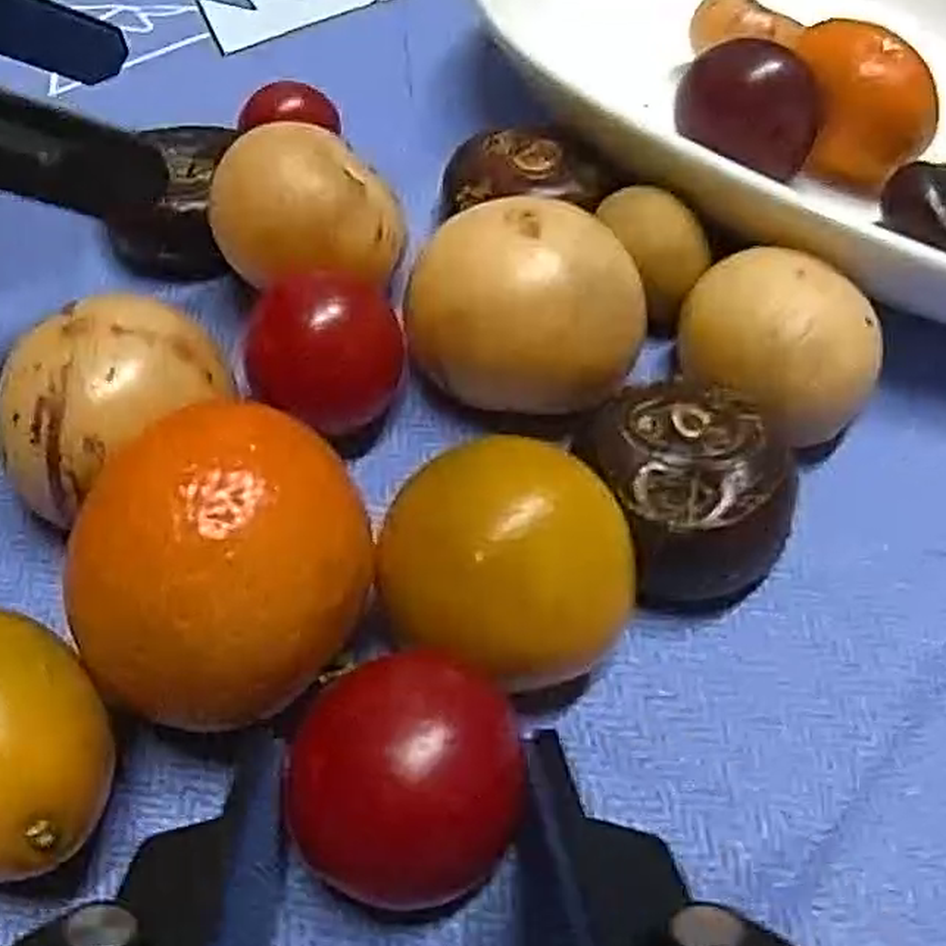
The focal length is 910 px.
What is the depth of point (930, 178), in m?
0.179
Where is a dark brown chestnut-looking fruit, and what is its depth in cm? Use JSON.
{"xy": [702, 480], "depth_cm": 13.7}
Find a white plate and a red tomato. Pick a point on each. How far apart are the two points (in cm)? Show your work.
White plate: pixel (587, 2), depth ≈ 27.6 cm
Red tomato: pixel (408, 773), depth ≈ 10.3 cm
Gap in the image plane ≈ 22.7 cm
Depth gap = 27.6 − 10.3 = 17.3 cm
Distance = √(gap in the image plane² + depth gap²) = √(22.7² + 17.3²) = 28.5 cm
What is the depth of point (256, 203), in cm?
16.5
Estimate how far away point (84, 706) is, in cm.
11.1
